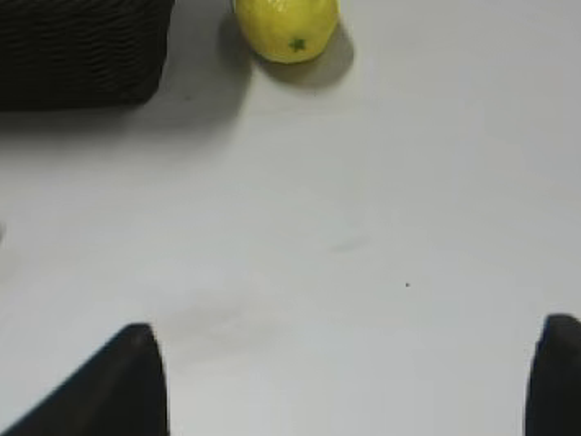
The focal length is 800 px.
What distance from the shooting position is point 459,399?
36.5cm

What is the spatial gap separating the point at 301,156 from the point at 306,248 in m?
0.066

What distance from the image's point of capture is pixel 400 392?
1.221 ft

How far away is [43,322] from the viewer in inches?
17.01

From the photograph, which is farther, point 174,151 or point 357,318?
point 174,151

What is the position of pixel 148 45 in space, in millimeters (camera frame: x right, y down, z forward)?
(-81, -99, 470)

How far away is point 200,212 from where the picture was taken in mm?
457

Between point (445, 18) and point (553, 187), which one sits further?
point (445, 18)

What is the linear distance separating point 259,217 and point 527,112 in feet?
0.553

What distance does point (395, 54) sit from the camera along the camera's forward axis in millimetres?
511

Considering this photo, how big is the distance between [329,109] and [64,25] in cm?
15.6

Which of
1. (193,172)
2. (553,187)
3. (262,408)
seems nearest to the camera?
(262,408)

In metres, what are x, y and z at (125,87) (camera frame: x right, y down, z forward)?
(-0.099, -0.078, 0.495)

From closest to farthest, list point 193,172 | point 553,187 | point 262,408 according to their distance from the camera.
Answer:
1. point 262,408
2. point 553,187
3. point 193,172

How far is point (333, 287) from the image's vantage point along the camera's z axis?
414mm

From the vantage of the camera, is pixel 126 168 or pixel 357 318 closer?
pixel 357 318

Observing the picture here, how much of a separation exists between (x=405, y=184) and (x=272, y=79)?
0.400ft

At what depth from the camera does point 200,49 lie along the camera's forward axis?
1.770 ft

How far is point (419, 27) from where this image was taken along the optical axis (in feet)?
1.716

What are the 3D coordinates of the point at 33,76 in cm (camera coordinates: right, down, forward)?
(-15.0, -8.3, 48.7)

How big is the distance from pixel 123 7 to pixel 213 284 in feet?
0.494

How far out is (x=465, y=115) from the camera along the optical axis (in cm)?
46.9

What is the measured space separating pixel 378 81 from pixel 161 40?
5.32 inches
